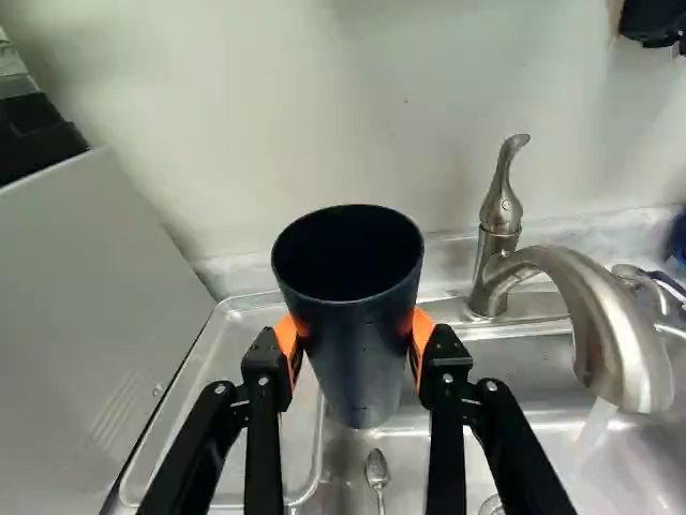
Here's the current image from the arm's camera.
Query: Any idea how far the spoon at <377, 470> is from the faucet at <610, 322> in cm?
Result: 42.9 centimeters.
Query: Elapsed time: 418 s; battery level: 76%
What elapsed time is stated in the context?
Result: 418 s
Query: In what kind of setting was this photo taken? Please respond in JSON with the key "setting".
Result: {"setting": "sink area"}
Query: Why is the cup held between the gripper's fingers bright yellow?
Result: The cup held by the gripper is not bright yellow; it is a dark navy or black colour.
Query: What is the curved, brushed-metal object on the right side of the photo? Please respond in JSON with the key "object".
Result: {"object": "faucet"}
